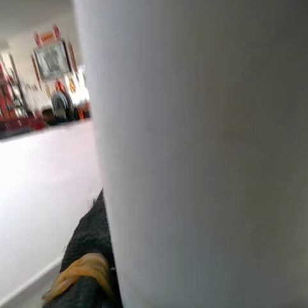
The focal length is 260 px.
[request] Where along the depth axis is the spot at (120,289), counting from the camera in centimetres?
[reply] about 6.7 cm
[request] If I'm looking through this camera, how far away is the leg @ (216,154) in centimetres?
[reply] about 4.6 cm
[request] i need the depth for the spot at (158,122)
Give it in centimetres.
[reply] about 4.6 cm
